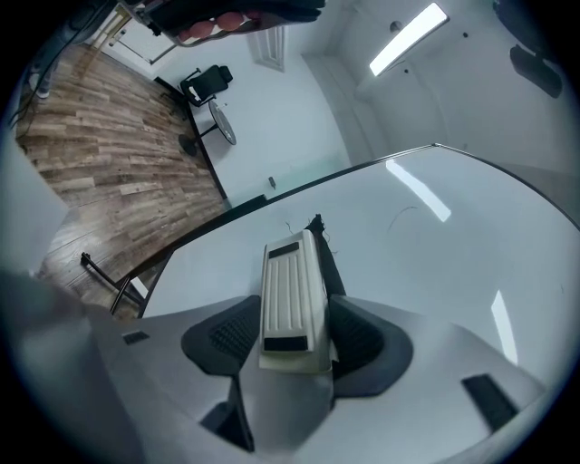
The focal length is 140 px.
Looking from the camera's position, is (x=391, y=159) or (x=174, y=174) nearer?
(x=391, y=159)

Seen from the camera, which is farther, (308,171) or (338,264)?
(308,171)

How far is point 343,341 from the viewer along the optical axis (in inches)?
2.66

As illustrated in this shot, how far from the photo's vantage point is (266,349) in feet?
0.246

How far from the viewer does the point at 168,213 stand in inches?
44.57

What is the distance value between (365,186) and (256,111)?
2.625m

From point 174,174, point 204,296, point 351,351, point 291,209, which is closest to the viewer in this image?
point 351,351

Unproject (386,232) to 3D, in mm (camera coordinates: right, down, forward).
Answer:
(108, 1, 140)

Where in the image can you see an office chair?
[204,83]

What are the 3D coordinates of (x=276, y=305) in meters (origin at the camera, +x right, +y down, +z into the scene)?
(-0.011, 0.053, 0.090)

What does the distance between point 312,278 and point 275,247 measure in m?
0.040

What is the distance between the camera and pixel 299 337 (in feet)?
0.241

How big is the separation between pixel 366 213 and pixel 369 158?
9.439ft

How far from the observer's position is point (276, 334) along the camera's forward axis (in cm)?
7.8

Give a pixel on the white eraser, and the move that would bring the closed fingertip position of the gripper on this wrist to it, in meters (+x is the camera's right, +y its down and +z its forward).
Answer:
(292,285), offset (0.007, -0.014, -0.012)

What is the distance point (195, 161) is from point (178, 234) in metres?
1.394

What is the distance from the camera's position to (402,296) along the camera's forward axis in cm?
8.8

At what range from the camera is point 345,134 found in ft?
6.901

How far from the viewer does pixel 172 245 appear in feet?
1.140
